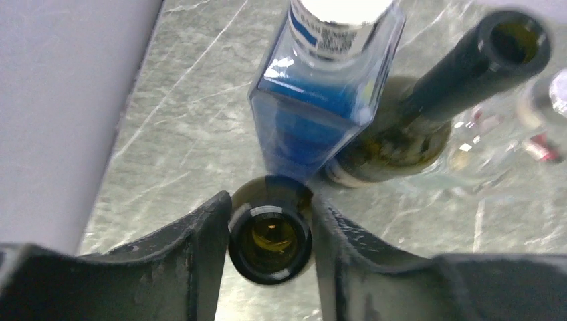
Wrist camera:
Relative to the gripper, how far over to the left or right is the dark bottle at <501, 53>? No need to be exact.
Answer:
right by 9 cm
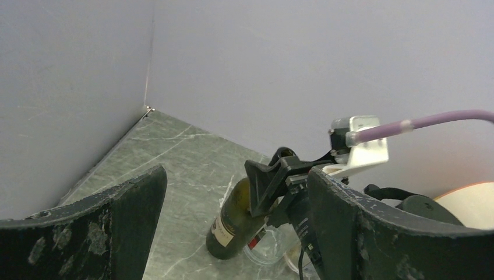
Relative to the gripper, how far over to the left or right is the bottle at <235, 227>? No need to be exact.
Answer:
left by 1 cm
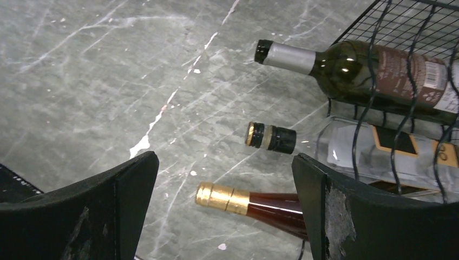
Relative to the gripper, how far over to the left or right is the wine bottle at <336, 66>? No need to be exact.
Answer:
right by 12 cm
